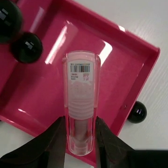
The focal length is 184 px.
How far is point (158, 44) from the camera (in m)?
0.27
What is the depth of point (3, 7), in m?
0.11
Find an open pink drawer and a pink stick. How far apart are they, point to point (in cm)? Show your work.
Open pink drawer: at (123, 71), depth ≈ 25.9 cm
Pink stick: at (82, 108), depth ≈ 13.0 cm
Offset in the image plane ≈ 7.1 cm
Depth offset = 25.9 − 13.0 = 12.9 cm
Total distance = √(offset in the image plane² + depth offset²) = √(7.1² + 12.9²) = 14.7 cm
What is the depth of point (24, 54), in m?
0.17
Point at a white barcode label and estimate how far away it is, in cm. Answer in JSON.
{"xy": [80, 72], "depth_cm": 11.8}
